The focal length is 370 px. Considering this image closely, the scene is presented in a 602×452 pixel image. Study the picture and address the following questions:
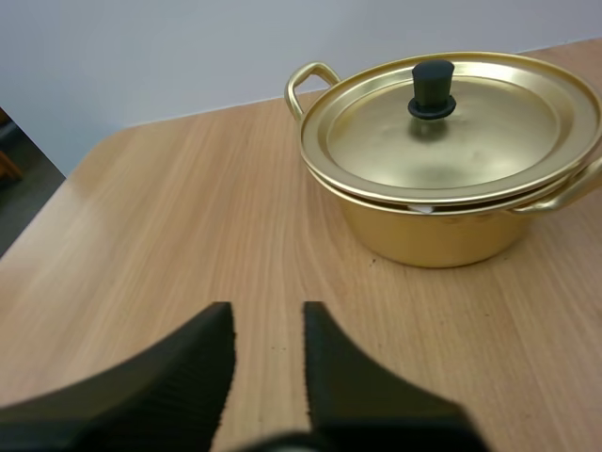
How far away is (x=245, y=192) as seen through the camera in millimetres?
334

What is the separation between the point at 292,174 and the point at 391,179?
0.166 meters

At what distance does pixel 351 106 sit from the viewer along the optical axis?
0.806 feet

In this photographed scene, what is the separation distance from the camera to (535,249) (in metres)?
0.226

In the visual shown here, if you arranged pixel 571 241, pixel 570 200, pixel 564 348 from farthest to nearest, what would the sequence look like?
pixel 571 241, pixel 564 348, pixel 570 200

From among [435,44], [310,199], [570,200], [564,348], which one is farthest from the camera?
[435,44]

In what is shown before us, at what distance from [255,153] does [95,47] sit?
237 millimetres

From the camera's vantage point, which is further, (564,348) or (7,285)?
(7,285)

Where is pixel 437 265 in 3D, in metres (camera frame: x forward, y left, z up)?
(0.223, -0.079, -0.024)

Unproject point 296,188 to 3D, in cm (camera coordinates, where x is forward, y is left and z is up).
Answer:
(32.1, 1.0, 3.2)

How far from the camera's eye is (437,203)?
0.160 metres

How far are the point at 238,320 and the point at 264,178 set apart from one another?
0.490 ft

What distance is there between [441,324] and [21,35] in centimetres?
52.6

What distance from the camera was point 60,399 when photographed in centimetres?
6.0

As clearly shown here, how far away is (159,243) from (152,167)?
0.434 feet

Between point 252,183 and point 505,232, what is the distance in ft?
0.722

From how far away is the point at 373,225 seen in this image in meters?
0.206

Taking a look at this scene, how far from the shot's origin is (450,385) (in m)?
0.182

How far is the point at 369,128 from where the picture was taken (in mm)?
220

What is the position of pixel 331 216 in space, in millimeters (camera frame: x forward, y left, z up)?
(288, -19, 7)

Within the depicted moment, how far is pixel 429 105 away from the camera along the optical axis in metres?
0.206

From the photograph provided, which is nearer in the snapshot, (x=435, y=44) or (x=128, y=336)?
(x=128, y=336)

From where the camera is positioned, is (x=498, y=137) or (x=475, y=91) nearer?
(x=498, y=137)
